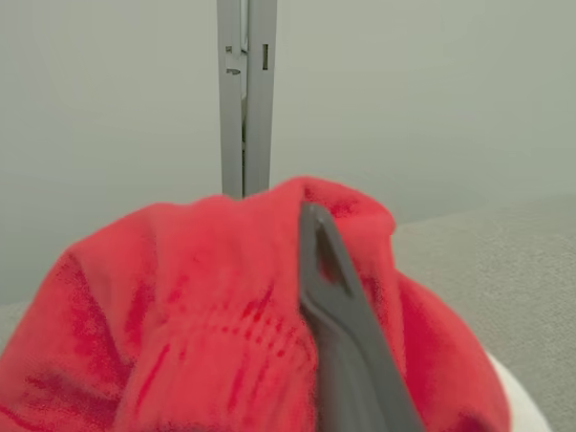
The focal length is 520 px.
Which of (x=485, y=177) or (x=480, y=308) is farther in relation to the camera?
(x=485, y=177)

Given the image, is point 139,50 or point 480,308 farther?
point 139,50

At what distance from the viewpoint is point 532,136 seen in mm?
941

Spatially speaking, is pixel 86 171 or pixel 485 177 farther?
pixel 485 177

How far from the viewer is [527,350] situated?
39.1 centimetres

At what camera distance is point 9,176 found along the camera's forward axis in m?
0.62

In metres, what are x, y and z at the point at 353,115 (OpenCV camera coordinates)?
(0.098, -0.152, 0.772)

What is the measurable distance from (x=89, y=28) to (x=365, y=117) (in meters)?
0.41

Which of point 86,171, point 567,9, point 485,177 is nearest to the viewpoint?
point 86,171

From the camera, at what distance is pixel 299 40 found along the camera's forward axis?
68.1 centimetres

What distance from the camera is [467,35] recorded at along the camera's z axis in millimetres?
775

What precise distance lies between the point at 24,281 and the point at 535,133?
2.900 feet

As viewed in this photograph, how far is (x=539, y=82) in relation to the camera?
2.889 ft

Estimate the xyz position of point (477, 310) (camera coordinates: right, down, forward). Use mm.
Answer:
(156, 77, 428)

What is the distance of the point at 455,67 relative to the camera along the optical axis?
31.42 inches

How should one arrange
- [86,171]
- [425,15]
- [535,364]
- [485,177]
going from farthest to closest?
[485,177] → [425,15] → [86,171] → [535,364]

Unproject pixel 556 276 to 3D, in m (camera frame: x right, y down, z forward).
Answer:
(0.248, 0.055, 0.481)

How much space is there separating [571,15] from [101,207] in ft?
2.61

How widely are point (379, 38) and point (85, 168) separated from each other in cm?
44.2

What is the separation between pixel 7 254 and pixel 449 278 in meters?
0.56

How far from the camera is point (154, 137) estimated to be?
0.67m

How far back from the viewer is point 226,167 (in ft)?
2.42

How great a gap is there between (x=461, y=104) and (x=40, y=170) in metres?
0.64
